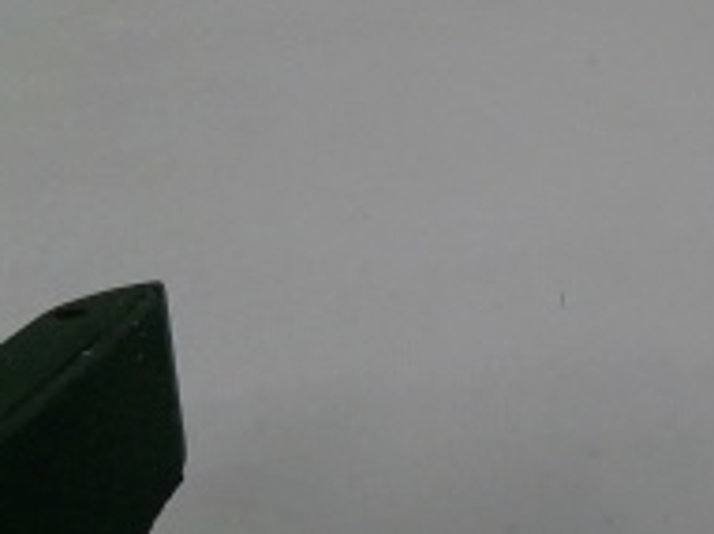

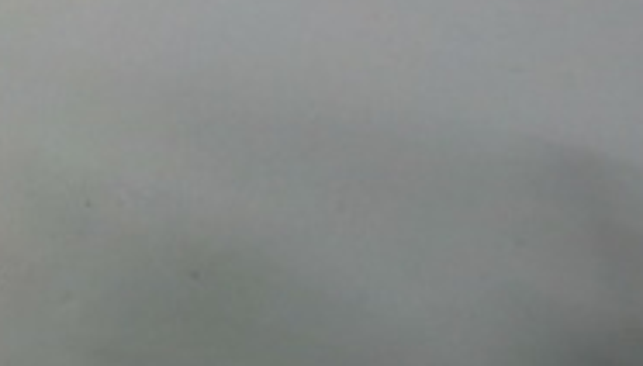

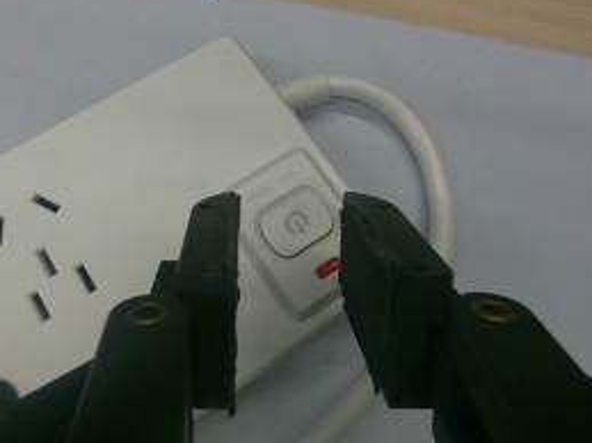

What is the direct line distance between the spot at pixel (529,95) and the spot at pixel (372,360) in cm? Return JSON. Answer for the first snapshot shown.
{"value_cm": 9.6}
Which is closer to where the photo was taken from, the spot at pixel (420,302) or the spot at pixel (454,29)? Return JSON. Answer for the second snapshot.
{"value": "spot at pixel (420,302)"}
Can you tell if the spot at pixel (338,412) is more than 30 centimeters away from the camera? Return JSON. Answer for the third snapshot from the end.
{"value": false}
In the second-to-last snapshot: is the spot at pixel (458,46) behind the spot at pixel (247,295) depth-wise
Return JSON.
{"value": true}
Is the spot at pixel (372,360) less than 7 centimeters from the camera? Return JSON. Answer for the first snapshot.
{"value": false}
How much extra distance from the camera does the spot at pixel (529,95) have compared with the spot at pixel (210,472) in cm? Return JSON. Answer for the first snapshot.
{"value_cm": 7.1}
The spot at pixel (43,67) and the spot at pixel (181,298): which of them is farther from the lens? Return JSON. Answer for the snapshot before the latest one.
{"value": "spot at pixel (43,67)"}
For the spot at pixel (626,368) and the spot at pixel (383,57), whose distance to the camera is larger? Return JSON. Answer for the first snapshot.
{"value": "spot at pixel (383,57)"}
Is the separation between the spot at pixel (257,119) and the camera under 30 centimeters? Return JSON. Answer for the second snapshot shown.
{"value": true}
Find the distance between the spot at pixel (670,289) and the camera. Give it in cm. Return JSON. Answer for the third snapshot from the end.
{"value_cm": 17.4}
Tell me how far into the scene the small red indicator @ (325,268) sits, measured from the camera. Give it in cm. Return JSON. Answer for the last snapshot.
{"value_cm": 12.4}
